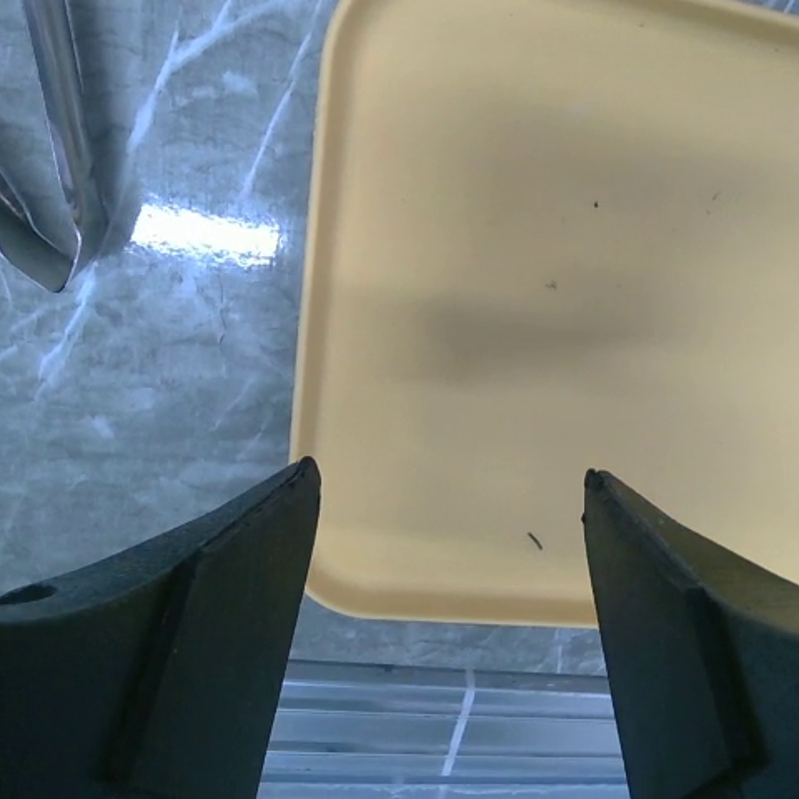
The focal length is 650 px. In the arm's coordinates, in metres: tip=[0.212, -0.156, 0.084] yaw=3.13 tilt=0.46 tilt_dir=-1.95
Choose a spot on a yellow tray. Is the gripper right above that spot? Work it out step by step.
Yellow tray: at (674, 245)
Going straight down, the gripper lands at: (420, 361)
Error right in the image ≈ 0.082 m
Error up in the image ≈ 0.036 m
Image right, in the arm's axes = (cos(yaw), sin(yaw)) = (cos(3.13), sin(3.13)) = (-1.000, 0.012)
Image up, in the arm's axes = (-sin(yaw), cos(yaw)) = (-0.012, -1.000)
Move = error right * image right + error up * image up = 0.082 * (-1.000, 0.012) + 0.036 * (-0.012, -1.000) = (-0.082, -0.035) m
Goal = tip + move = (0.212, -0.156) + (-0.082, -0.035) = (0.130, -0.191) m
Length of the move = sqrt((-0.082)^2 + (-0.035)^2) = 0.089 m
Lined up (within 0.02 m)? 0.089 >= 0.02, so no
